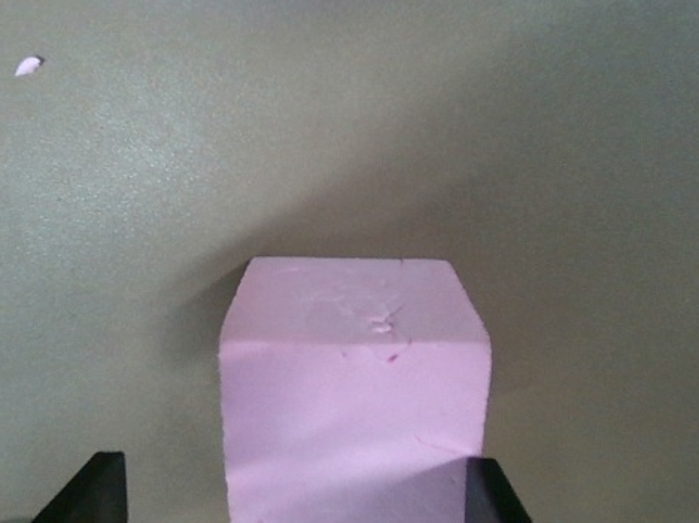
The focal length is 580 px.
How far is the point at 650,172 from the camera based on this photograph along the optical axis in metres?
0.182

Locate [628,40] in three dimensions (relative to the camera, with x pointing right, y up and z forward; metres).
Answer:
(0.081, 0.064, 0.170)

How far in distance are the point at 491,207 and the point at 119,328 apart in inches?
5.12

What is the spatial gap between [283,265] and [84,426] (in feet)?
0.328

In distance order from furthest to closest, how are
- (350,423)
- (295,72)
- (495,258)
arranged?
(495,258)
(295,72)
(350,423)

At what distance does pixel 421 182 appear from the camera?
0.597 feet

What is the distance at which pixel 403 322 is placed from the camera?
0.143 metres

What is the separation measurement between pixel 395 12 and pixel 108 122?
3.60 inches

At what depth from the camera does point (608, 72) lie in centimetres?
17.2

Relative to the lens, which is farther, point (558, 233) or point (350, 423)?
point (558, 233)

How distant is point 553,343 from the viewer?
0.201 metres

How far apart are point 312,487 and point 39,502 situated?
13.7 cm

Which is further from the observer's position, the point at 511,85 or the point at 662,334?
the point at 662,334

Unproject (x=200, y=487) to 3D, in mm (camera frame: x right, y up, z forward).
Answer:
(-57, -86, 217)

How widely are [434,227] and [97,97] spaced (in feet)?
0.363

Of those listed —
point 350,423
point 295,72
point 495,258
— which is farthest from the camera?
point 495,258

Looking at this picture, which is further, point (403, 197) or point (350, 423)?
point (403, 197)

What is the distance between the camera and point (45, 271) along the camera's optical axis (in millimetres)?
187

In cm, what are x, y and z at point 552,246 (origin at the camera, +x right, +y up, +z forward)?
(6.6, 0.5, 19.0)

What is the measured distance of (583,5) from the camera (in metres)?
0.166

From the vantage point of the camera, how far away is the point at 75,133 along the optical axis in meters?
0.174

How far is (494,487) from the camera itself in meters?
0.133

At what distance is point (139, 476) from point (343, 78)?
0.162m
